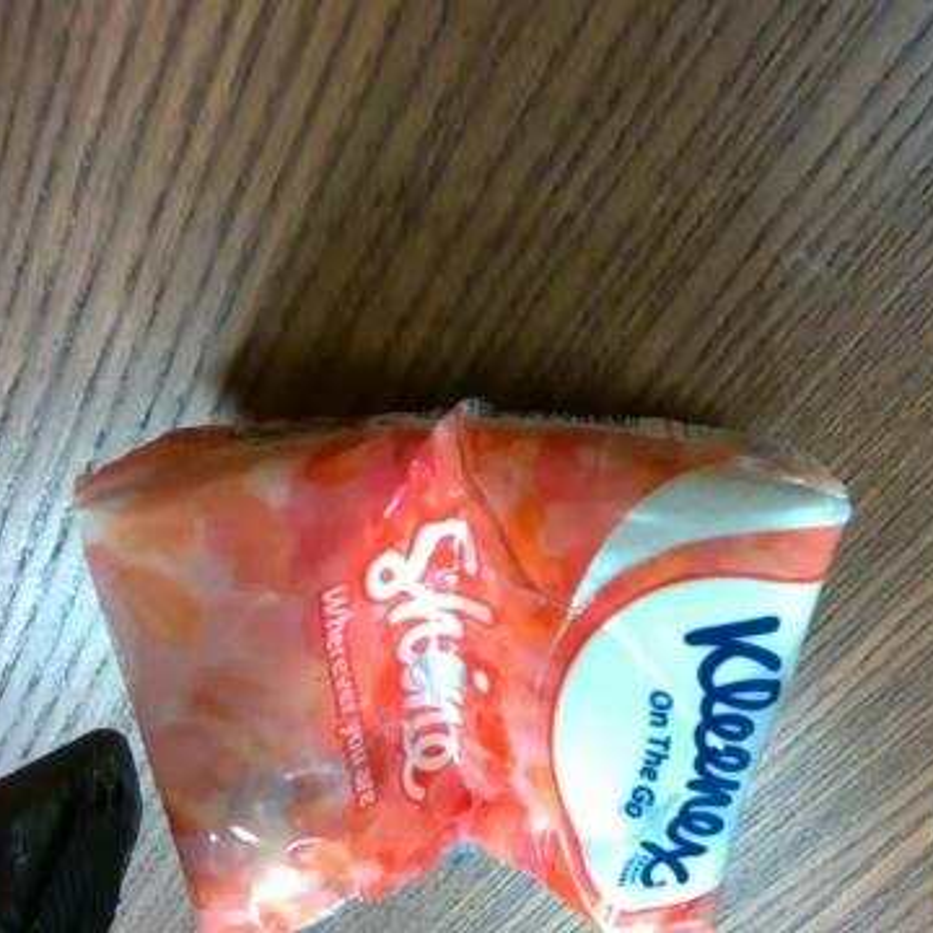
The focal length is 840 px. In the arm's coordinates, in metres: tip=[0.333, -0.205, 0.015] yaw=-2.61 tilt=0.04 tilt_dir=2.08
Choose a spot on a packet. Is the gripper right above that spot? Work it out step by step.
Packet: pixel (460, 612)
Where the gripper would land: (539, 773)
Error right in the picture ≈ -0.007 m
Error up in the picture ≈ 0.023 m
Picture right, in the arm's axes = (cos(yaw), sin(yaw)) = (cos(-2.61), sin(-2.61)) = (-0.862, -0.507)
Picture up, in the arm's axes = (-sin(yaw), cos(yaw)) = (0.507, -0.862)
Move = error right · picture right + error up · picture up = -0.007 · (-0.862, -0.507) + 0.023 · (0.507, -0.862) = (0.018, -0.016) m
Goal = tip + move = (0.333, -0.205) + (0.018, -0.016) = (0.351, -0.221) m
Distance to move = √(0.018² + (-0.016)²) = 0.024 m
Lined up (within 0.02 m)? 0.024 ≥ 0.02, so no
